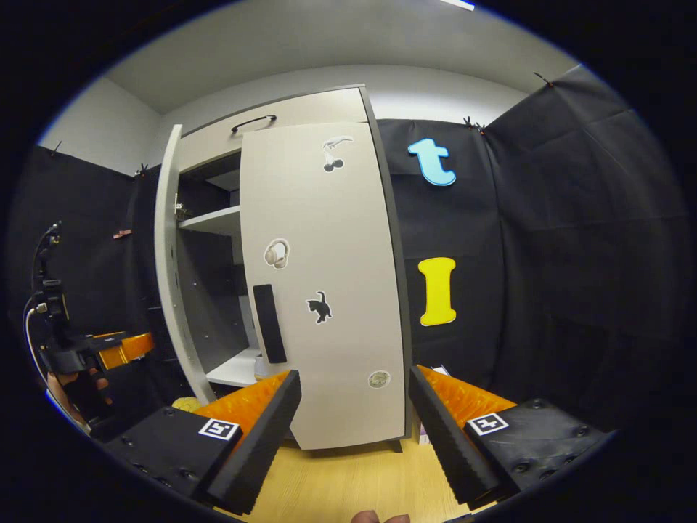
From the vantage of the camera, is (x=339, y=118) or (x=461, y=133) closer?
(x=339, y=118)

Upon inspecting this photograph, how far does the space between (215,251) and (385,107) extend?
1.151 meters

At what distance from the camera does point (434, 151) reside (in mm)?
939

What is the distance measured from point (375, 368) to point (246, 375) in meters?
0.340

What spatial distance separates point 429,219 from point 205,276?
0.879 meters

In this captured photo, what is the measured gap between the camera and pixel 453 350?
3.116ft

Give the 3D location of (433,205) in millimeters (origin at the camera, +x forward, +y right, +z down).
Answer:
(944, 372, -276)

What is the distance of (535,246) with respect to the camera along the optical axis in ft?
2.417

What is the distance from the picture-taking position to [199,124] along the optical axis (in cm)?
90.9

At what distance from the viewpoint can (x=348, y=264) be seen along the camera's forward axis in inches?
16.07

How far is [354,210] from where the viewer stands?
1.346 feet

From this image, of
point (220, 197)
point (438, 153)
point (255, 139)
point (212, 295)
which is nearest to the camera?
point (255, 139)

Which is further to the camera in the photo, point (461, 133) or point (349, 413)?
point (461, 133)

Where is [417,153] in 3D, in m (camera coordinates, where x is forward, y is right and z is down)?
(0.939, 0.316, -0.566)

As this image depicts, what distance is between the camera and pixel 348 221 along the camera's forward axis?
410mm

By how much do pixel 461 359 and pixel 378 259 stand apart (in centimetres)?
91.7

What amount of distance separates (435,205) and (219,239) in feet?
2.842

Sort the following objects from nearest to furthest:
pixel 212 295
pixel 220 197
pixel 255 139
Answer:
1. pixel 255 139
2. pixel 212 295
3. pixel 220 197

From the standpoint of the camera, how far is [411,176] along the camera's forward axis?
937mm

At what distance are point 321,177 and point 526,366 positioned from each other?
117.9 centimetres

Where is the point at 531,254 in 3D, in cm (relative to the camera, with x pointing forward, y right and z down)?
(76.3, 77.5, -3.9)

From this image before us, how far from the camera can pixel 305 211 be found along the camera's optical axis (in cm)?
40.4

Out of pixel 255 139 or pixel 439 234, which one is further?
pixel 439 234
